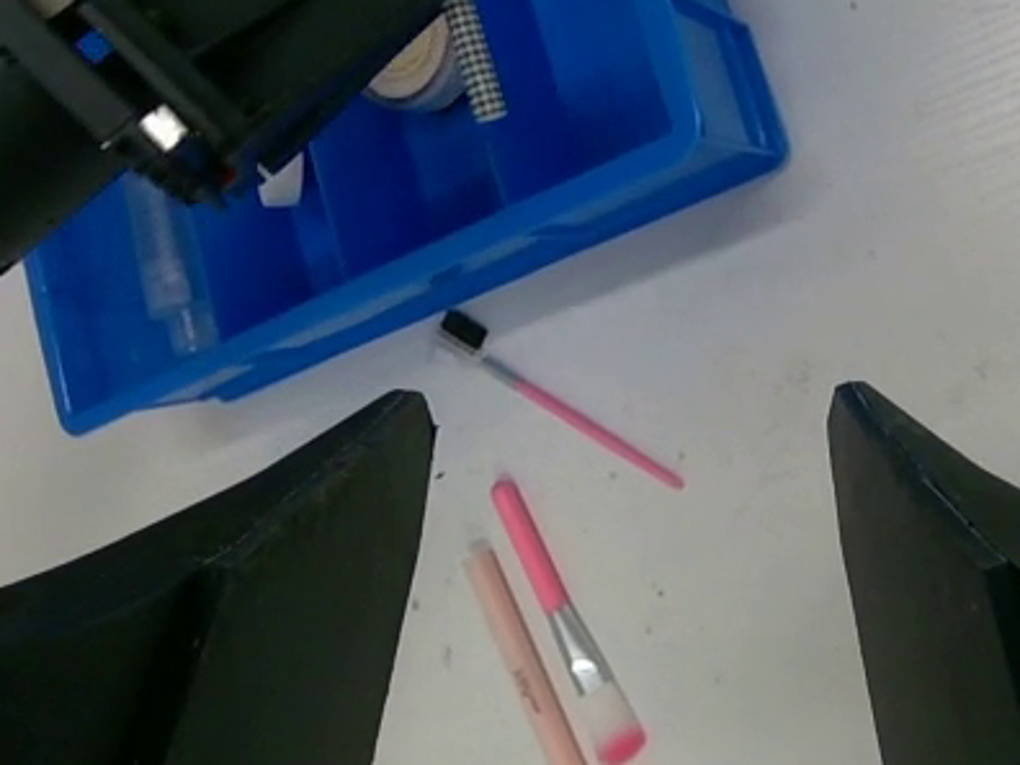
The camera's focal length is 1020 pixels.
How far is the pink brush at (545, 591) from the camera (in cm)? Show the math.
Actual size ≈ 12.2 cm
Edge pixels: (495, 490), (628, 757)
Size in pixels = √((628 - 495)² + (757 - 490)²) = 298 px
Distance = focal length × actual size / size in pixels = 1020 × 12.2 / 298 = 41.8 cm
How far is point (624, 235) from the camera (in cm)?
40.8
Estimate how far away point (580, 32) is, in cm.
41.0
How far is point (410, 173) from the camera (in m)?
0.449
